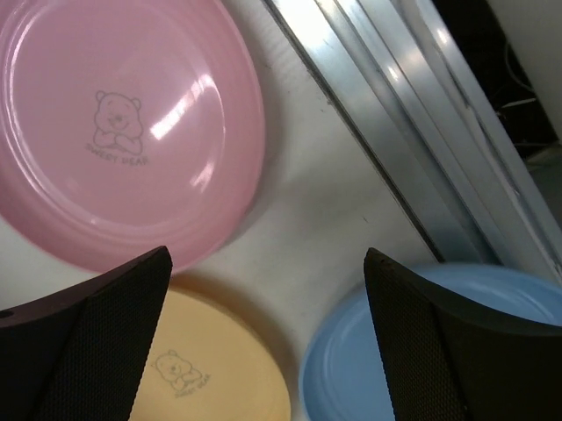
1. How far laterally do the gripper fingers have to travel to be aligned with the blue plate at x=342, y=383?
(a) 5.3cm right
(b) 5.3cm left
(a) 5.3cm right
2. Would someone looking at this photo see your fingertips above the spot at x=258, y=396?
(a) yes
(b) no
(a) yes
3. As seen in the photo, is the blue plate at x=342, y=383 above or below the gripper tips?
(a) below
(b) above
(a) below
